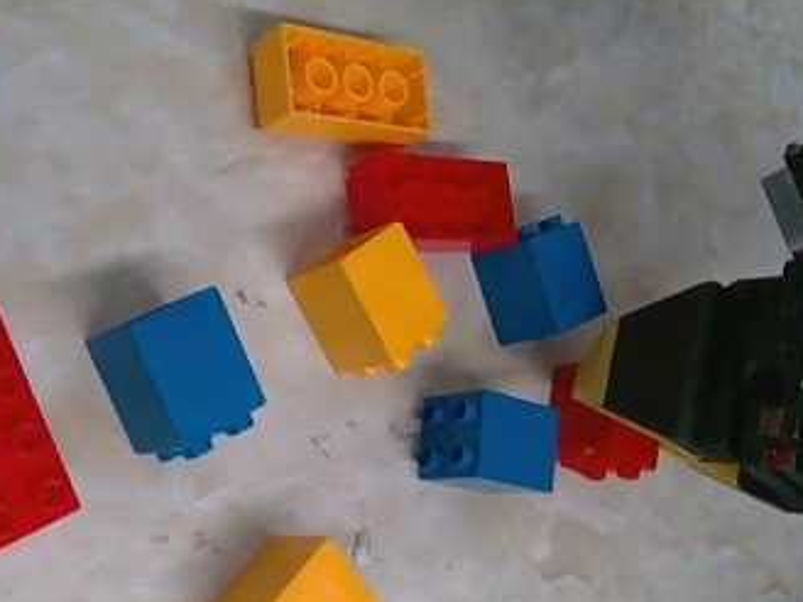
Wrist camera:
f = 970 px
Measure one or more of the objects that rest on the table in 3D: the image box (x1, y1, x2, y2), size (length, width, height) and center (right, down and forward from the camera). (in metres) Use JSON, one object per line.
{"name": "blue toy block", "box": [88, 286, 264, 463], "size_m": [0.041, 0.034, 0.032], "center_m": [-0.069, 0.023, 0.280]}
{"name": "yellow toy block", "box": [289, 225, 448, 377], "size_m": [0.043, 0.034, 0.032], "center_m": [-0.014, 0.001, 0.334]}
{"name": "yellow toy block", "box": [252, 24, 431, 144], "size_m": [0.069, 0.039, 0.023], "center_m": [-0.023, -0.072, 0.350]}

